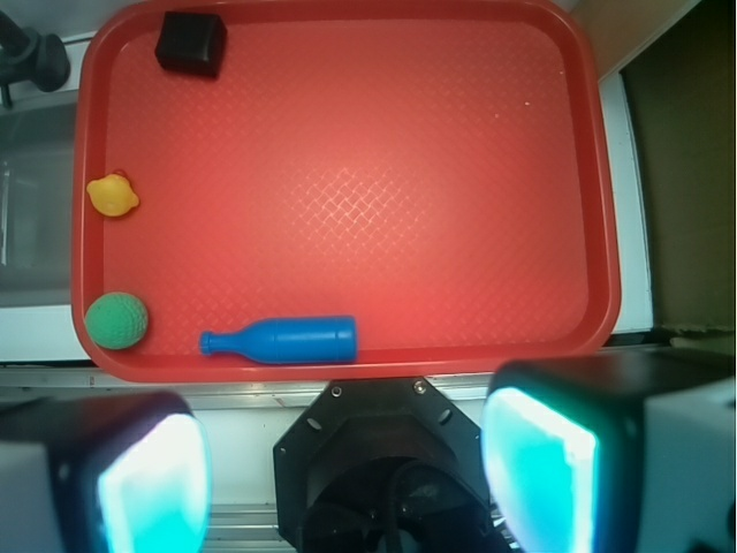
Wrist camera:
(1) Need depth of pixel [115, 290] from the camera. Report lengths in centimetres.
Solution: 29.1 cm
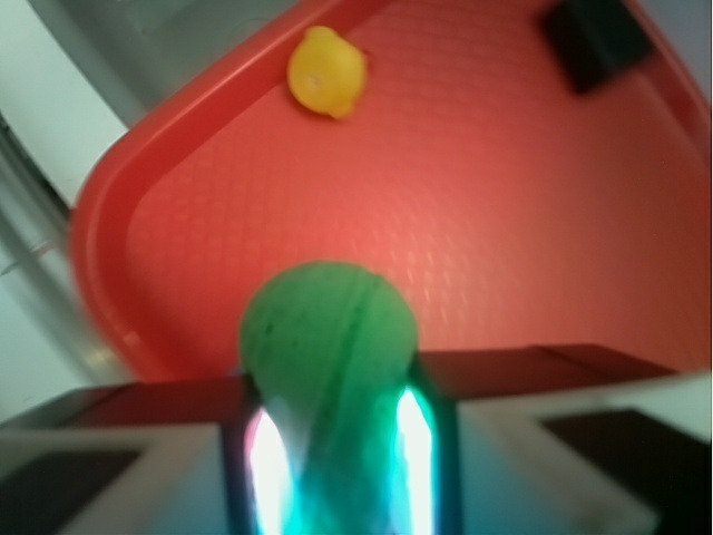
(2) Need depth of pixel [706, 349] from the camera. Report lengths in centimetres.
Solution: 17.7 cm
